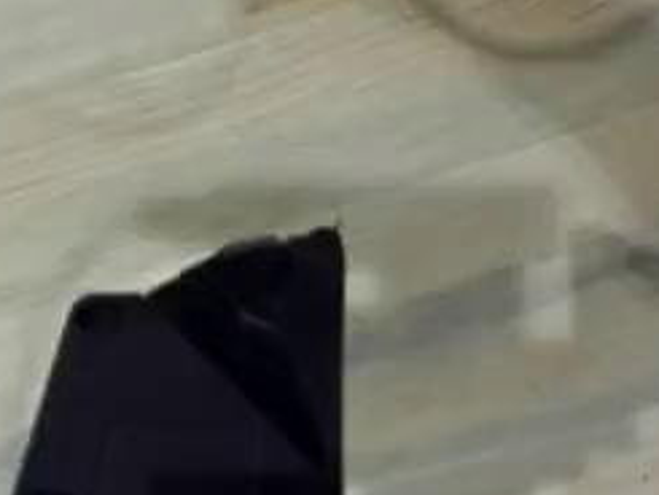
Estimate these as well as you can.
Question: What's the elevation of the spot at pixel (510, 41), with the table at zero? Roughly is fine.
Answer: Its height is 0 mm.

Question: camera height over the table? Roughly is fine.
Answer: The camera is at 417 mm.

